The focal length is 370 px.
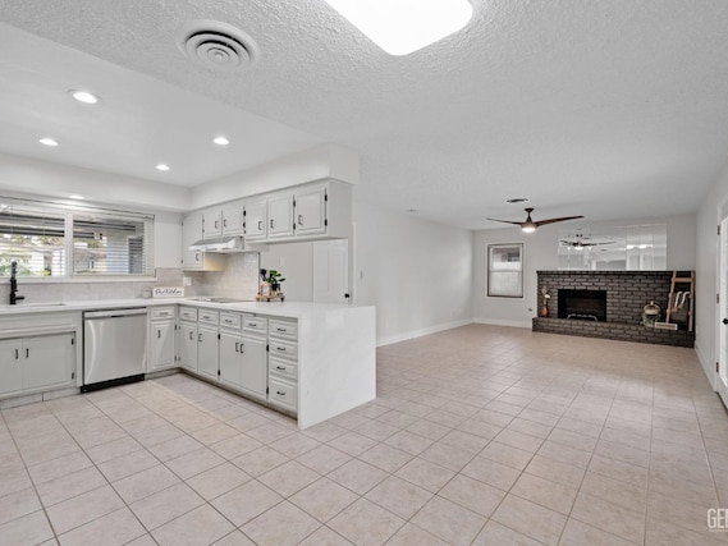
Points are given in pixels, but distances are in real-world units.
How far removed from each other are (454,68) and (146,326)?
409 cm

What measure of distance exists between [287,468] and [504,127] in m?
3.00

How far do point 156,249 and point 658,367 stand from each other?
23.4 feet

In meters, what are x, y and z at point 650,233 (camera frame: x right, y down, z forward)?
(5.61, -0.78, 7.52)

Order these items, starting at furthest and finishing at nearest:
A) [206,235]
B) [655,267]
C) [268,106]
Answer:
[655,267] → [206,235] → [268,106]

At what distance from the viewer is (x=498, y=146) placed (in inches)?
135

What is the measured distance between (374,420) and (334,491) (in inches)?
43.1

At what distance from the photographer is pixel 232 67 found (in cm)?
208

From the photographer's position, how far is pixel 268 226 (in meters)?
3.96

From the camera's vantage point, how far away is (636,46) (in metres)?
1.94

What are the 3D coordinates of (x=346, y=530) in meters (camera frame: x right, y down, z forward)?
(-0.09, 1.28, 1.84)

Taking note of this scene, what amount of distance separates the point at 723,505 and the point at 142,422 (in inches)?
157

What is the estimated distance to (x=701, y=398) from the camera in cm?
398

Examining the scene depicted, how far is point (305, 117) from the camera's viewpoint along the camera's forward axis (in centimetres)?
278

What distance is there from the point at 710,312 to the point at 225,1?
618cm

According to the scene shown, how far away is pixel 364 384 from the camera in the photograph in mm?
3603

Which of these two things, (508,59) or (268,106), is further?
(268,106)

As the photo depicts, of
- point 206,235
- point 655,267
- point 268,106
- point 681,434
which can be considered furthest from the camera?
point 655,267

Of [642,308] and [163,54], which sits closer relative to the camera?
[163,54]

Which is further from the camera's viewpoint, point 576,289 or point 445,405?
point 576,289

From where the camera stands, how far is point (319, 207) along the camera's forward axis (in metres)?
3.49

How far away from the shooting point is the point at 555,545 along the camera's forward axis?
1.78 m

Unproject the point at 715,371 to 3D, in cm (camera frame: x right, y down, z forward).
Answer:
(394, 111, 433)
